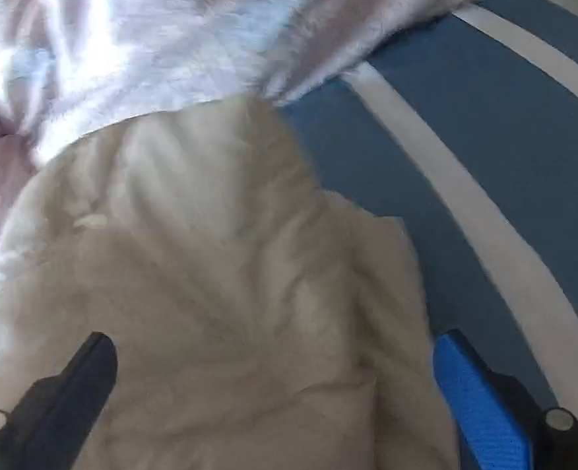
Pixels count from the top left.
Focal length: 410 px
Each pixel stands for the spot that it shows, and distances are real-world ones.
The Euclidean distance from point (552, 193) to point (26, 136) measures 53.1 centimetres.
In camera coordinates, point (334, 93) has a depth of 32.7 centimetres.
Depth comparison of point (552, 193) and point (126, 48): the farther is point (126, 48).
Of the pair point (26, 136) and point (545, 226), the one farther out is point (26, 136).
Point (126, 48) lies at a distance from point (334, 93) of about 19.3 centimetres.
